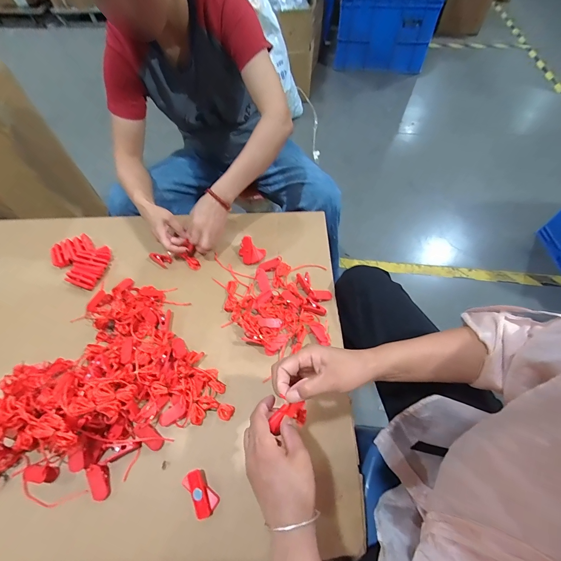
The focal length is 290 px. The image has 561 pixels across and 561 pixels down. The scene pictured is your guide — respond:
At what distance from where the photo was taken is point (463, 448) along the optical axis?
0.323 metres

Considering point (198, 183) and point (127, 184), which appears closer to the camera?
point (127, 184)

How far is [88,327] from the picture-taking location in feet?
1.869

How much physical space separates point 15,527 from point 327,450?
45.3 cm

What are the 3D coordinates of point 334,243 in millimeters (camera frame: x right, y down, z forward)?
(149, -102, 807)

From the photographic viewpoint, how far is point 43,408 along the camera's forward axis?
1.441ft

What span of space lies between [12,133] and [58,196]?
197 millimetres

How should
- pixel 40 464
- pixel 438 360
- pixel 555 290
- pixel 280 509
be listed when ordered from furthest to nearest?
pixel 555 290, pixel 40 464, pixel 438 360, pixel 280 509

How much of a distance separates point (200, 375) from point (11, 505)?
0.311 metres

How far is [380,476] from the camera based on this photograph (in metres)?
0.524

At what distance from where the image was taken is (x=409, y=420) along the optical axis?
0.479 m

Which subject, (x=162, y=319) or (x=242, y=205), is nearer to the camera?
(x=162, y=319)

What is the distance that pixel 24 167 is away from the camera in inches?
32.62

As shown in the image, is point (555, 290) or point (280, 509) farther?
point (555, 290)

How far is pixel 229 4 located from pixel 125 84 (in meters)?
0.278

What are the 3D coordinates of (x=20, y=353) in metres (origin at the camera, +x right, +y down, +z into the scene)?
(-0.478, 0.134, 0.540)

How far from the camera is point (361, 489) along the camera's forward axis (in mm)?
449

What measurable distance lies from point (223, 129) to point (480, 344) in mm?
738

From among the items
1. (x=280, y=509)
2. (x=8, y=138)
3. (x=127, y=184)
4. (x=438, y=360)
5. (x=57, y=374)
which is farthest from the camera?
(x=8, y=138)

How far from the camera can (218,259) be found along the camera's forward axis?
0.649 metres

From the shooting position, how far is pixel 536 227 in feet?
4.695

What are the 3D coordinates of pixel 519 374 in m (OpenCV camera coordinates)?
(0.274, 0.108, 0.336)

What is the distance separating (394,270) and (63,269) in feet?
3.419
